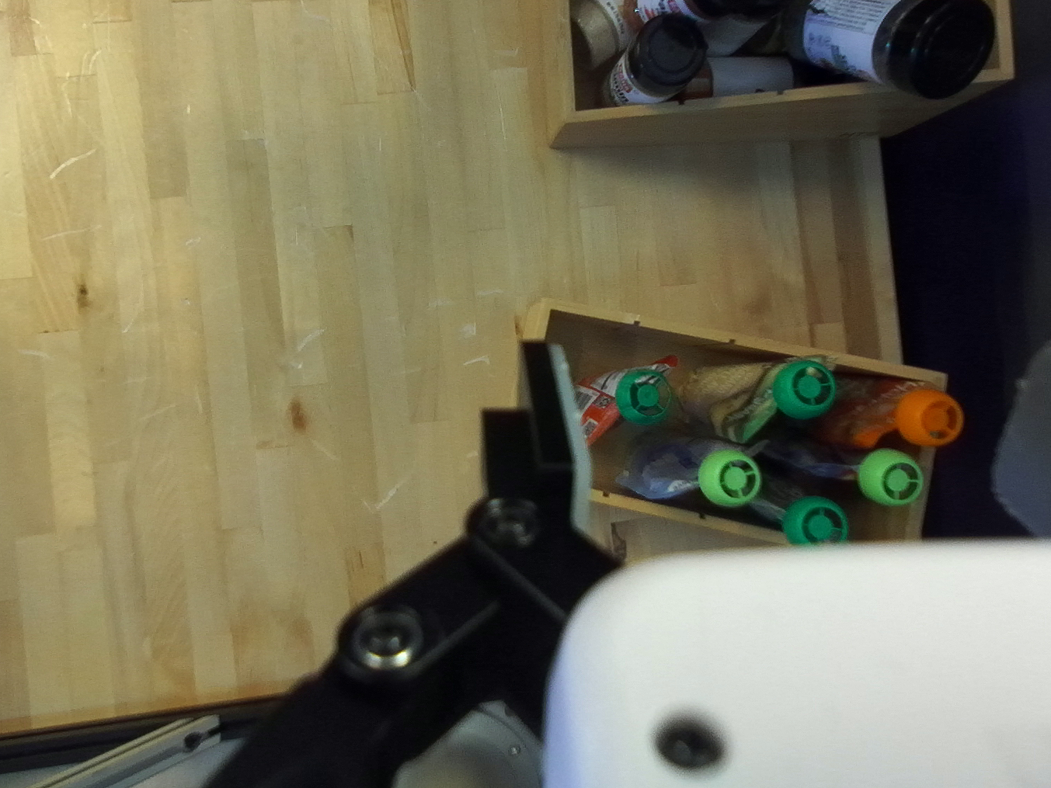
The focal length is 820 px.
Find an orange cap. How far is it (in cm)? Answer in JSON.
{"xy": [929, 414], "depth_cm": 45.0}
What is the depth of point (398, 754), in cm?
9.7
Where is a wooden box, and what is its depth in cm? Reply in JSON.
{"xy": [851, 108], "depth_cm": 54.6}
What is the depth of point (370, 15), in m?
0.600
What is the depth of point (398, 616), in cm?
10.4
